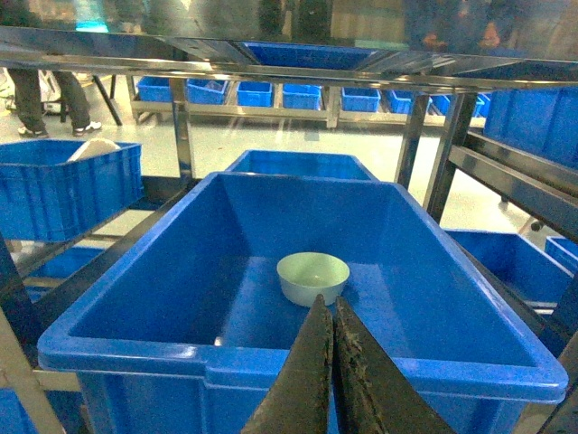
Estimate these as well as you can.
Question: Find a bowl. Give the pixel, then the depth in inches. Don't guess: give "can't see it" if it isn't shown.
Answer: (313, 278), 25 inches

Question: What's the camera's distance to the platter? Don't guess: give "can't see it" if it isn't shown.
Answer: can't see it

